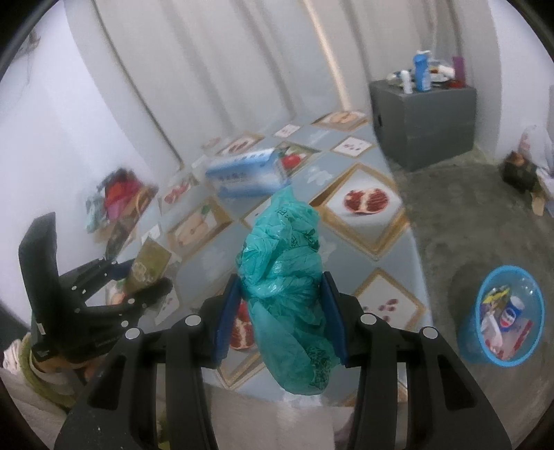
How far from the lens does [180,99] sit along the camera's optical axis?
99.3 centimetres

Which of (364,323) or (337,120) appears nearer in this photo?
(364,323)

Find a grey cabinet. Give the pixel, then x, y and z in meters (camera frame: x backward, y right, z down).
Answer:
(426, 118), at (-0.641, 0.577, -0.450)

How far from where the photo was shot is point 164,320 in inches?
8.41

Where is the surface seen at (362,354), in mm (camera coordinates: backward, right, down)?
(-63, 27, 44)

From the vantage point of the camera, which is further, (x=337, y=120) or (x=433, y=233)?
(x=433, y=233)

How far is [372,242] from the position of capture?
192mm

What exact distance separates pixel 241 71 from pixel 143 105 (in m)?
0.684

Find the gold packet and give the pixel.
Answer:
(149, 263)

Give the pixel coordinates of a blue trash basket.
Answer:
(502, 343)

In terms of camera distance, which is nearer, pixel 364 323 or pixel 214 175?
pixel 364 323

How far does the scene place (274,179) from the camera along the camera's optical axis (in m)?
0.296

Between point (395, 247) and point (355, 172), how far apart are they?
0.431ft

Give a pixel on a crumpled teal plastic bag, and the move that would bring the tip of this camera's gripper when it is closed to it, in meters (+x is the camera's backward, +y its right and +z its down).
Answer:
(284, 287), offset (0.025, -0.001, -0.007)

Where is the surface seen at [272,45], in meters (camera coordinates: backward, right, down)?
(-0.743, -0.057, -0.882)

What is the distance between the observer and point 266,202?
0.293 m

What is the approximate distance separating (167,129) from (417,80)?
1408mm

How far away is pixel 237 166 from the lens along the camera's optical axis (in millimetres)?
296

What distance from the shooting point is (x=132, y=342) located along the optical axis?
0.057 m

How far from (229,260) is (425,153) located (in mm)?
942

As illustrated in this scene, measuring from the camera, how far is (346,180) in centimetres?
26.6
